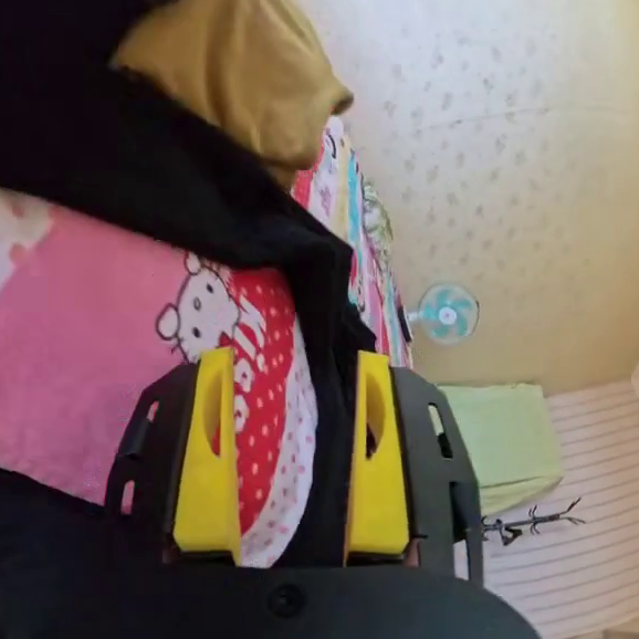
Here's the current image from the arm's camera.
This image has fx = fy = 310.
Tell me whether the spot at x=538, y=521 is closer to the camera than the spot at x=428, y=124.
no
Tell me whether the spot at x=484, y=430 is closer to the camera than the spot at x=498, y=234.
no
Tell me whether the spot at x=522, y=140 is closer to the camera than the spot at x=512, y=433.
yes
